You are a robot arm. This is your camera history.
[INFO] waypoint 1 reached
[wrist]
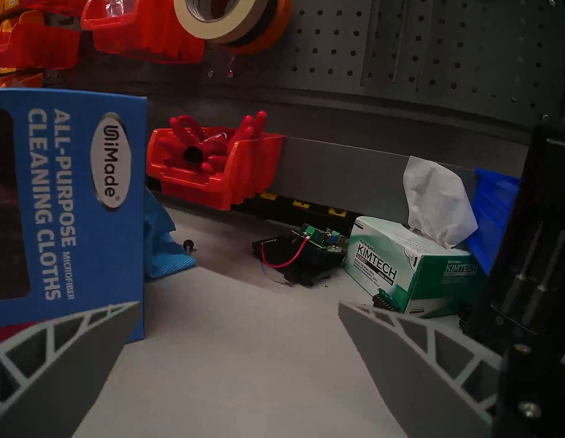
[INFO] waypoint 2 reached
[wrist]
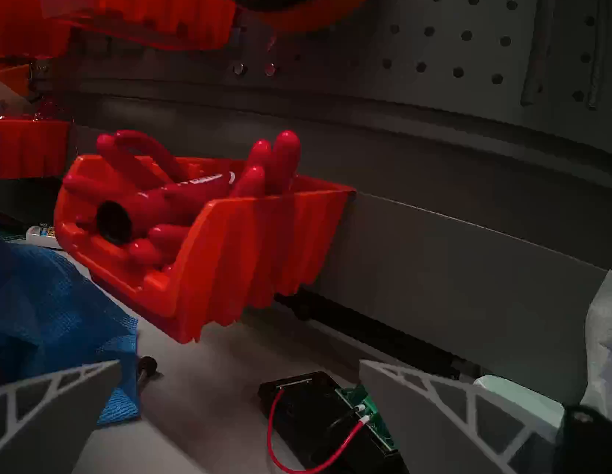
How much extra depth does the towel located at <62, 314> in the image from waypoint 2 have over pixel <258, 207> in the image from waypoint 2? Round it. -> 0.03 metres
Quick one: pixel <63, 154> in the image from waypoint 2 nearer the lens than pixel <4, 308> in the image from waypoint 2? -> No
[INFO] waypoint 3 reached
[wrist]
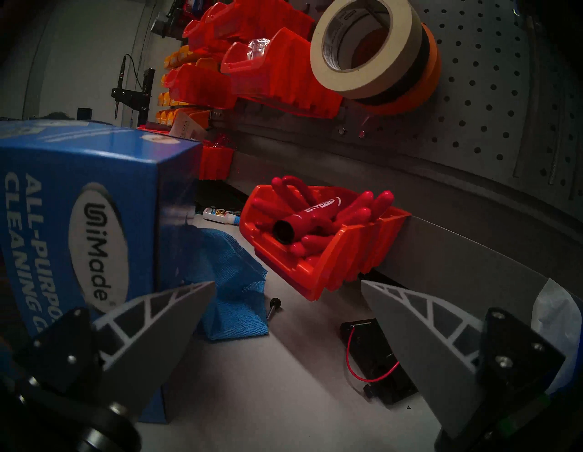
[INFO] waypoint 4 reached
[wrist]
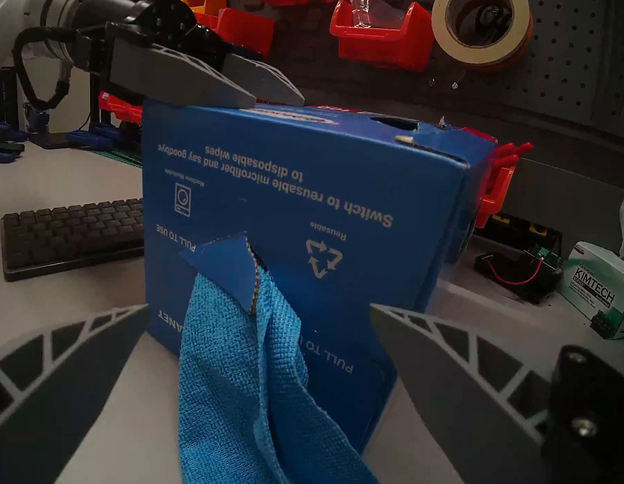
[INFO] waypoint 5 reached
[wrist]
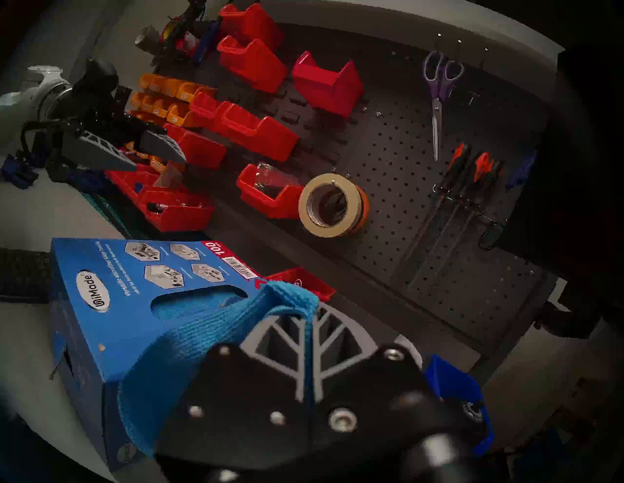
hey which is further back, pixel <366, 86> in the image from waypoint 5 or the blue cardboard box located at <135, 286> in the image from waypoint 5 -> Pixel <366, 86> in the image from waypoint 5
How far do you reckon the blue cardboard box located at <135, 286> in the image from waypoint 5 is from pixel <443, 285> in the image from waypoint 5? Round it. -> 0.50 metres
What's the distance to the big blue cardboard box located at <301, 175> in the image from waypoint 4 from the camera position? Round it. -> 0.14 metres
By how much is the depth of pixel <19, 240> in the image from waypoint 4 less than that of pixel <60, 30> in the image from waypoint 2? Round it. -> 0.15 metres
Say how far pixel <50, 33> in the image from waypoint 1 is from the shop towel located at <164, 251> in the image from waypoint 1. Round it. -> 0.49 metres
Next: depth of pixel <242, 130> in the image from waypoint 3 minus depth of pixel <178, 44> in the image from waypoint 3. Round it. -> -0.78 metres
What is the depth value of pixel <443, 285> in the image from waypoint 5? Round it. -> 0.45 metres
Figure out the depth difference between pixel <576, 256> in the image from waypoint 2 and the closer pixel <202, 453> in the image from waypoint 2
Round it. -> 0.04 metres
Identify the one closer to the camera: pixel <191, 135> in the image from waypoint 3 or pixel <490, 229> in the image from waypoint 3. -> Pixel <490, 229> in the image from waypoint 3
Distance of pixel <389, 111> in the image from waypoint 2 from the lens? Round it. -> 0.27 metres
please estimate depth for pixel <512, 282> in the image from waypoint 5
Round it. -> 0.40 metres
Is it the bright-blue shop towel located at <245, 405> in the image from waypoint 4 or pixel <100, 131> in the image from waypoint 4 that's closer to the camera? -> The bright-blue shop towel located at <245, 405> in the image from waypoint 4
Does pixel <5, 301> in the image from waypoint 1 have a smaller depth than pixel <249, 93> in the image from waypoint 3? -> Yes
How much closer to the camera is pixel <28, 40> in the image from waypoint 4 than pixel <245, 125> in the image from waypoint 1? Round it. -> 0.14 metres
